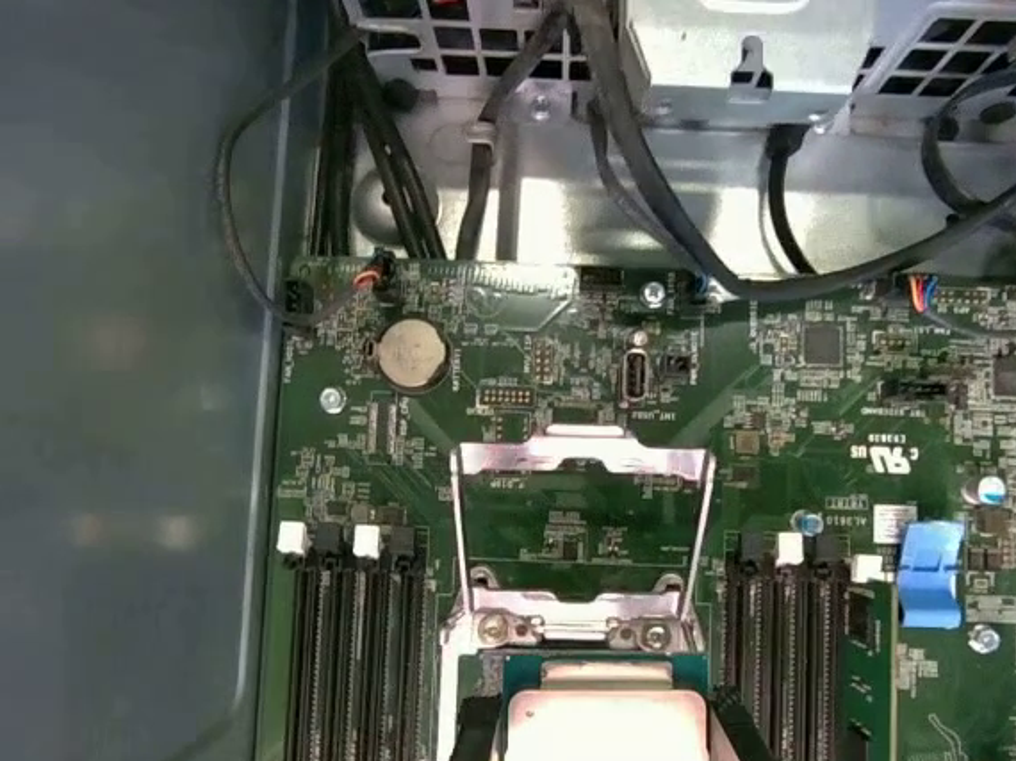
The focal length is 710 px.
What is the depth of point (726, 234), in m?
0.23
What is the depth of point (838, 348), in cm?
21.3
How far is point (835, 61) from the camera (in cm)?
13.5
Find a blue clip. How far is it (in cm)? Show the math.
Pixel: (929, 553)
Edge pixels: (928, 628), (931, 523)
Size in the image = √((931 − 928)² + (628 − 523)²) = 105 px
True size ≈ 3.0 cm
Distance from the camera = focal length × true size ÷ size in the image = 710 × 3.0 ÷ 105 = 20.3 cm
